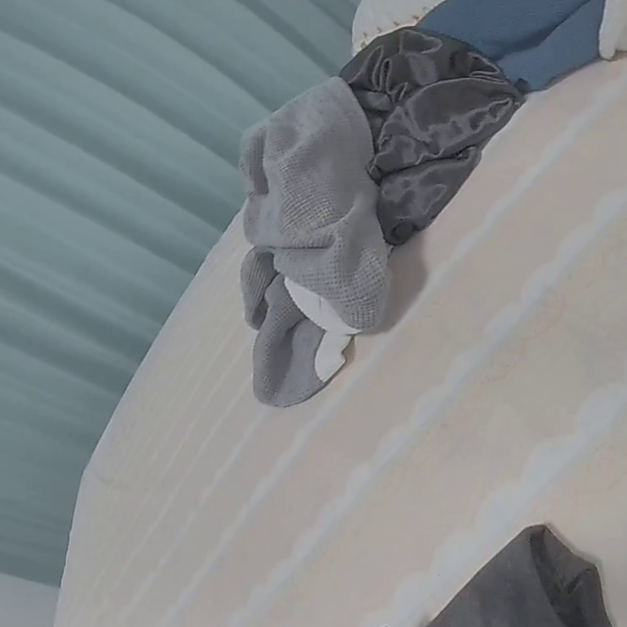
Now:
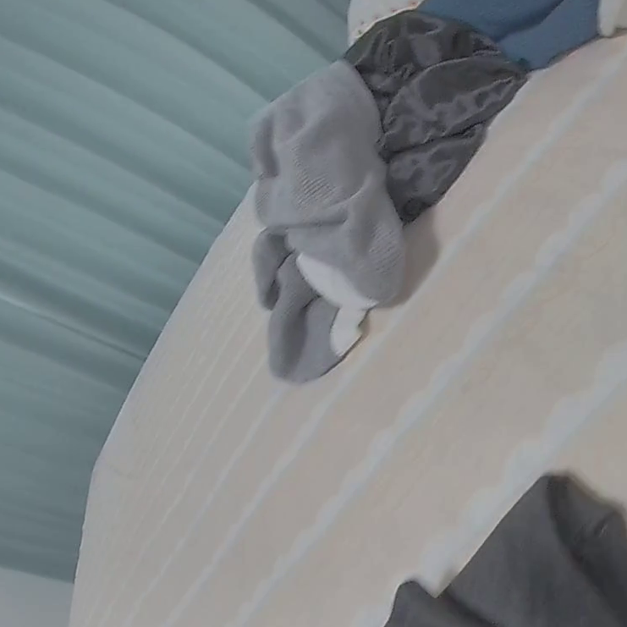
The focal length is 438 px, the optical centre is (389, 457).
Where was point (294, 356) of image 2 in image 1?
[278, 379]
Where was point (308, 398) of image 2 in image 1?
[290, 423]
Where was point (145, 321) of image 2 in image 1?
[137, 330]
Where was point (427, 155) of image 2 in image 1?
[419, 177]
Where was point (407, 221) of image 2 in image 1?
[395, 245]
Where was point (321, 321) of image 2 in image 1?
[307, 345]
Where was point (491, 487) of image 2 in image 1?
[466, 533]
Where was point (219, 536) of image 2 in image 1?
[199, 558]
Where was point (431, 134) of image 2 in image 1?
[424, 155]
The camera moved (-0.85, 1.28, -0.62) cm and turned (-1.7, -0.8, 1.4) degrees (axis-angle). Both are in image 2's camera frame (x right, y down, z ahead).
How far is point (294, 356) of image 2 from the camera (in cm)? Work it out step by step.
In image 1: (278, 379)
Lens distortion: small
Corrected for the turn = (278, 379) rotated by (1.7, 0.8, -1.4) degrees = (282, 368)
Shift in x = 282 − 294 = -12 px
Pixels from centre = 282 − 389 = -107 px
Depth = (focal length × move right − pixels from centre × move ahead) / shift = (438 × (-0.85) − (-107) × (-0.62)) / (-12) = (-372.3 − 66.34) / (-12) = -438.64 / (-12) = 36.6 cm
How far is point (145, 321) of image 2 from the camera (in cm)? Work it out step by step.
In image 1: (137, 330)
Lens distortion: too large to triangulate
Depth ≈ 144.1 cm
